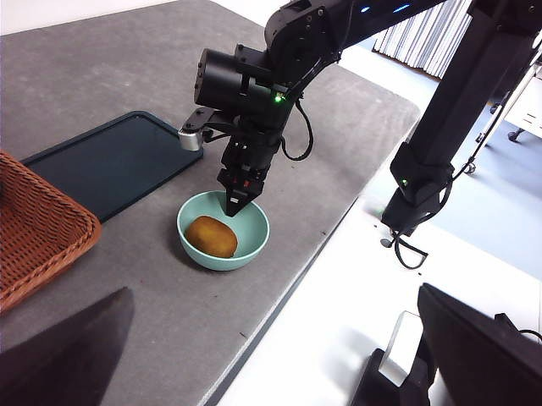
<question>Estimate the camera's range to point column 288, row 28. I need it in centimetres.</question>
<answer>Roughly 36.4cm.</answer>
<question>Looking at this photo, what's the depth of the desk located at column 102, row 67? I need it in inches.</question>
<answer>The desk located at column 102, row 67 sits about 31.3in away.</answer>
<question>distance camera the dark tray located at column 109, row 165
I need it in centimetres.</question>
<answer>Depth: 59.9cm.</answer>
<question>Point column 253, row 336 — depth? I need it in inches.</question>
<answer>It's roughly 18.2in from the lens.</answer>
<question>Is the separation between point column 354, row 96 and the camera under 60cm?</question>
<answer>No.</answer>
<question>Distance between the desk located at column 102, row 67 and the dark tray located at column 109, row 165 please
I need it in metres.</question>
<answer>Approximately 0.314m.</answer>
